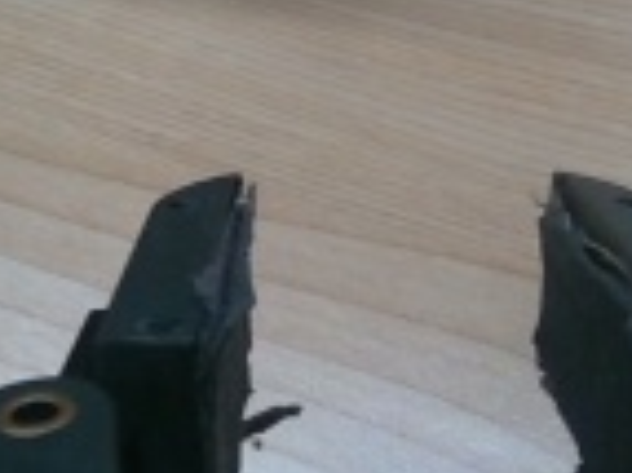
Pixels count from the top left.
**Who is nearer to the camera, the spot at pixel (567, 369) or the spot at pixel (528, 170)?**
The spot at pixel (567, 369)

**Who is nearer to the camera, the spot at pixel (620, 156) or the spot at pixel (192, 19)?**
The spot at pixel (620, 156)

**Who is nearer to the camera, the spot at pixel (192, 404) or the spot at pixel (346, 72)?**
The spot at pixel (192, 404)

